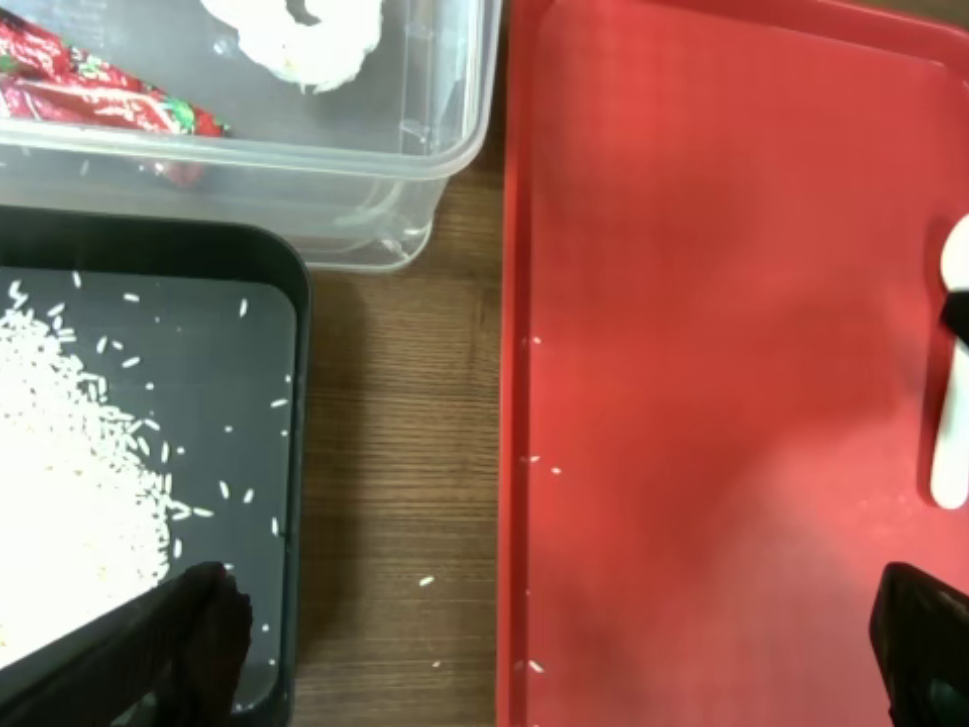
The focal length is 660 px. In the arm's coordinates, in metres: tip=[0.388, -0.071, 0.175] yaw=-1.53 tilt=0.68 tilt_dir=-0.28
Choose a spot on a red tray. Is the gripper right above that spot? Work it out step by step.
Red tray: pixel (764, 142)
Going straight down, the gripper lands at: (443, 523)
Offset right in the image ≈ 0.156 m
Offset up in the image ≈ 0.192 m
Image right, in the arm's axes = (cos(yaw), sin(yaw)) = (cos(-1.53), sin(-1.53)) = (0.041, -0.999)
Image up, in the arm's axes = (-sin(yaw), cos(yaw)) = (0.999, 0.041)
Move = offset right × image right + offset up × image up = 0.156 × (0.041, -0.999) + 0.192 × (0.999, 0.041) = (0.198, -0.148) m
Goal = tip + move = (0.388, -0.071) + (0.198, -0.148) = (0.586, -0.219) m
Length of the move = √(0.198² + (-0.148)²) = 0.247 m
Lined up (within 0.02 m)? 0.247 ≥ 0.02, so no
